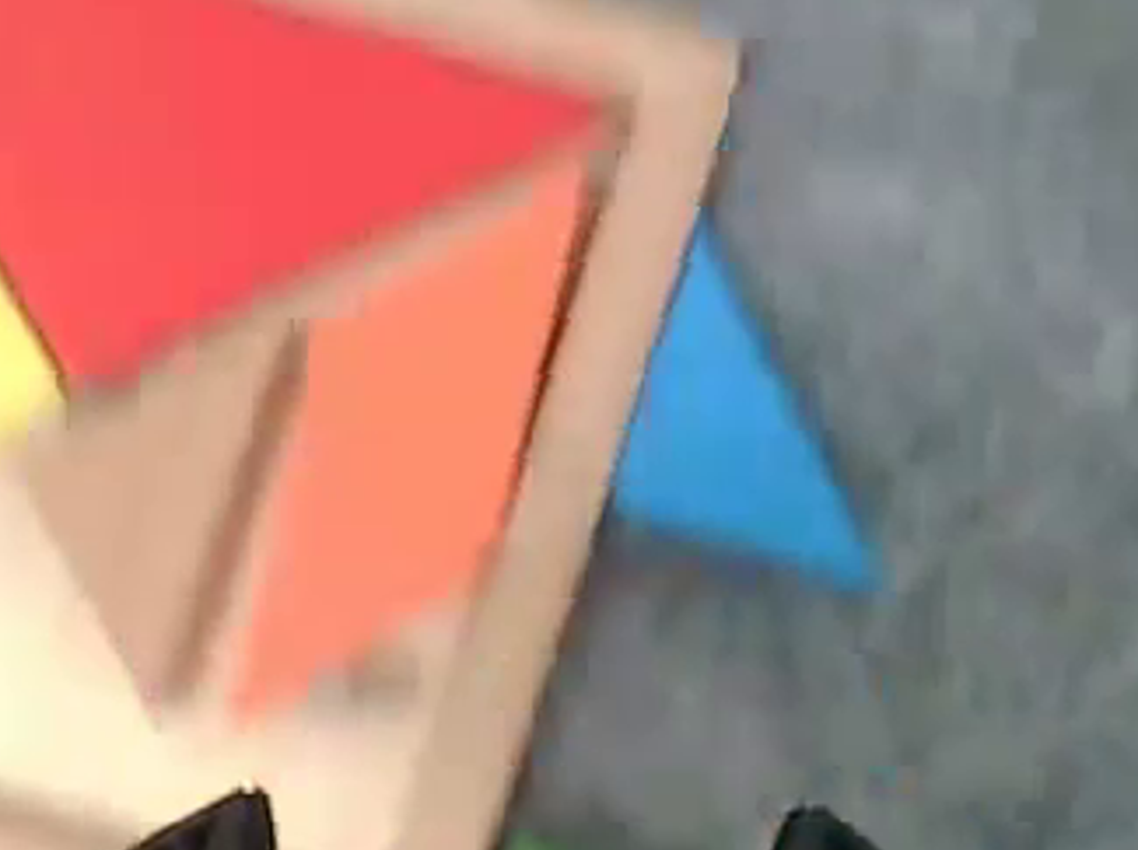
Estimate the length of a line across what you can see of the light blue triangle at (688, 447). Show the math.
True size ~ 2.4 cm
Opposite edges: (614, 485), (793, 396)
Size in pixels = sqrt((793 - 614)**2 + (485 - 396)**2) = 200 px
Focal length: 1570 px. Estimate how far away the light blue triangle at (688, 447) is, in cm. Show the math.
Distance = focal length * true size / size in pixels = 1570 * 2.4 / 200 = 18.8 cm
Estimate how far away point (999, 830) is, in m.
0.198
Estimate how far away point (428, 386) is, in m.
0.192
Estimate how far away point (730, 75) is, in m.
0.193
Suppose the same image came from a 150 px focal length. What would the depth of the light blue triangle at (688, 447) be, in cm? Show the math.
Distance = focal length * true size / size in pixels = 150 * 2.4 / 200 = 1.8 cm
